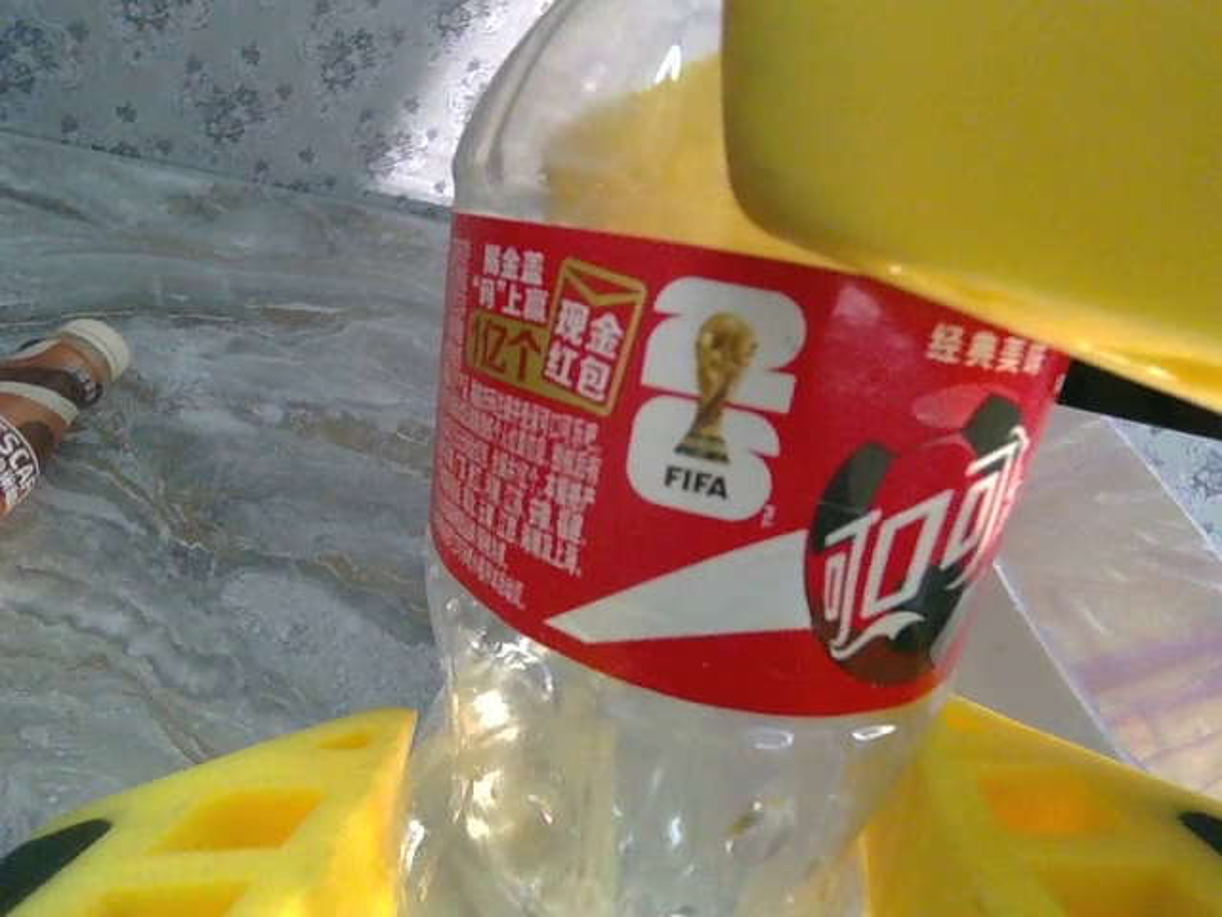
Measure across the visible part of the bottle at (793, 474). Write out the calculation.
Actual size ≈ 5.1 cm
Edge pixels: (435, 447), (1014, 491)
Size in the image = sqrt((1014 - 435)^2 + (491 - 447)^2) = 581 px
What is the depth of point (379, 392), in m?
0.494
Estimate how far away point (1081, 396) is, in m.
0.110
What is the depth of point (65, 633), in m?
0.316
